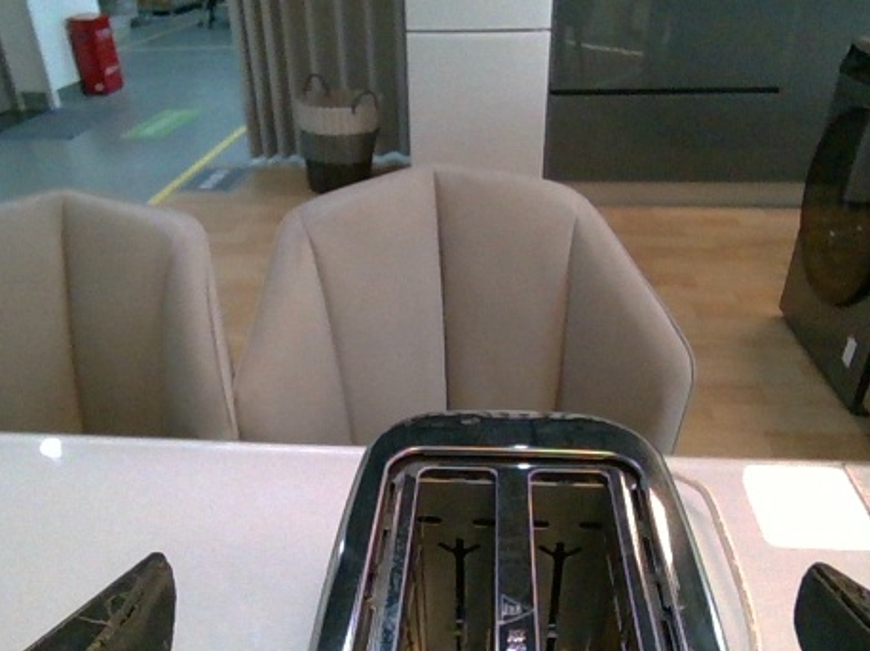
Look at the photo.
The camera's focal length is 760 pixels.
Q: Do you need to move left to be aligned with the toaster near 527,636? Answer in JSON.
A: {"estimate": false}
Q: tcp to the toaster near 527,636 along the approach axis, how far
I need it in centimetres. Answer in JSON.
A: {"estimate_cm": 12.6}
